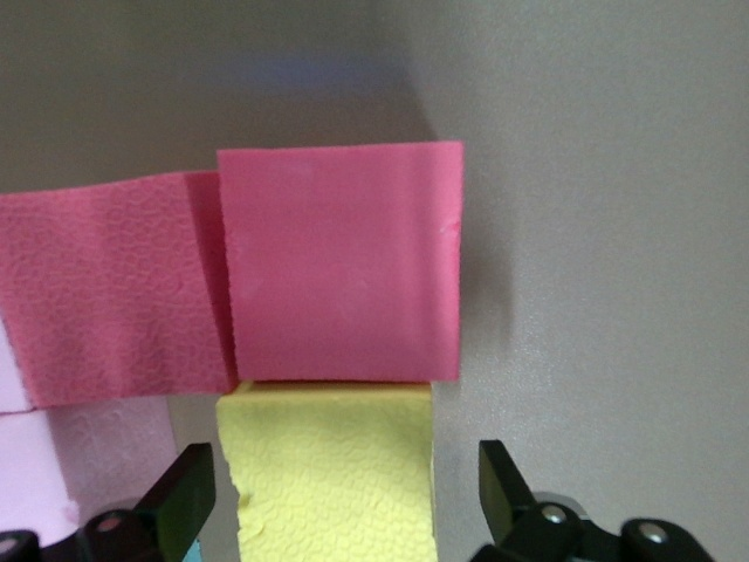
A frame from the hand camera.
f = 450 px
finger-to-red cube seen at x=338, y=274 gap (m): 0.080
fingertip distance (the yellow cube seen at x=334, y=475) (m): 0.043
